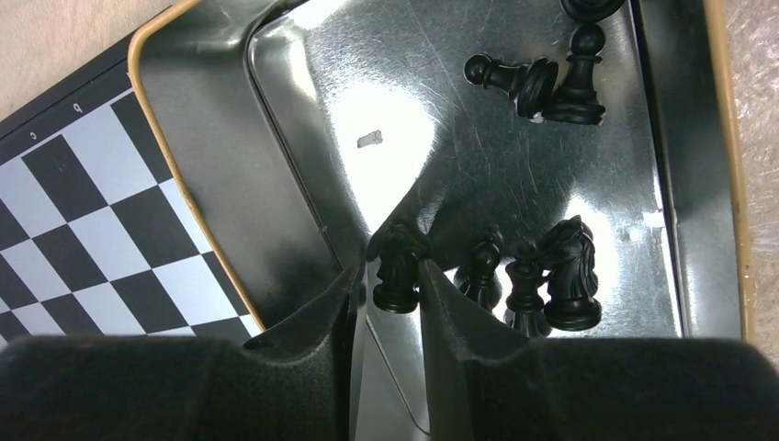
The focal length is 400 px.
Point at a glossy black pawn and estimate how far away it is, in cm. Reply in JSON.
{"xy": [525, 80], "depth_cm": 10.7}
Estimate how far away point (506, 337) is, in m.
0.077
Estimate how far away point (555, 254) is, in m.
0.126
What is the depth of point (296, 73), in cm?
13.2
